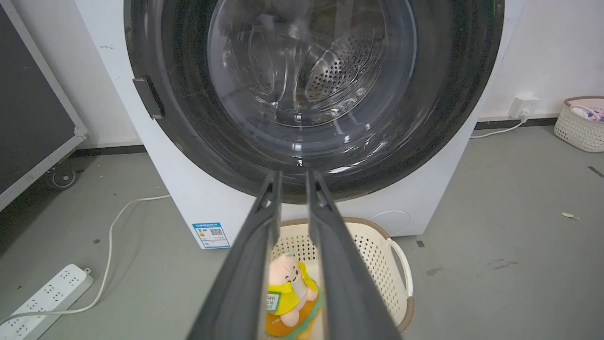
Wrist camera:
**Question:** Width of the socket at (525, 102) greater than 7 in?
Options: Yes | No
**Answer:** No

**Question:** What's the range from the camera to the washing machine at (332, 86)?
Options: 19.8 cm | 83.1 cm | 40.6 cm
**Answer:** 40.6 cm

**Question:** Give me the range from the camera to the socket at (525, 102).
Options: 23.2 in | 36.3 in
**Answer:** 36.3 in

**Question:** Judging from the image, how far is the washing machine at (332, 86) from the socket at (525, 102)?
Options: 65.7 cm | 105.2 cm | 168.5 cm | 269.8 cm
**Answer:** 105.2 cm

